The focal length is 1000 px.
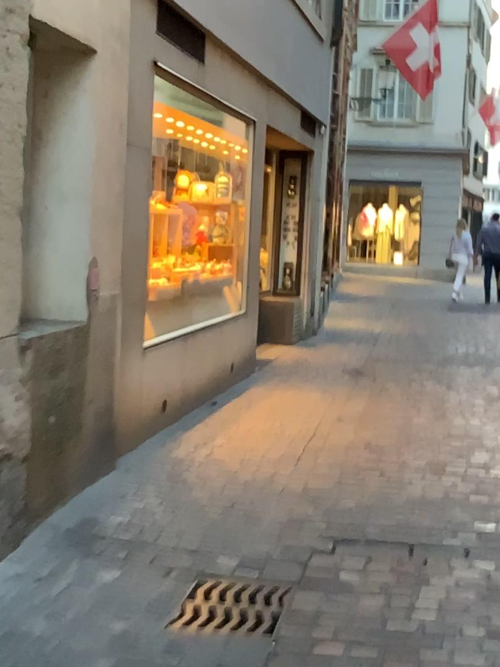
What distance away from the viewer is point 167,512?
463cm

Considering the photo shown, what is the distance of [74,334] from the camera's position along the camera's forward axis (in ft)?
15.0

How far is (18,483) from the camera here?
3.93 metres

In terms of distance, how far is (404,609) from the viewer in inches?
141

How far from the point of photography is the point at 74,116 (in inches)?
181

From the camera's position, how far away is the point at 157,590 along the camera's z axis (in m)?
3.68

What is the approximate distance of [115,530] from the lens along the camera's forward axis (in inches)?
169

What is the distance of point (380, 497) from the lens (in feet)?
16.5

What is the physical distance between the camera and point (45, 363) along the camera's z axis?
4.21 m
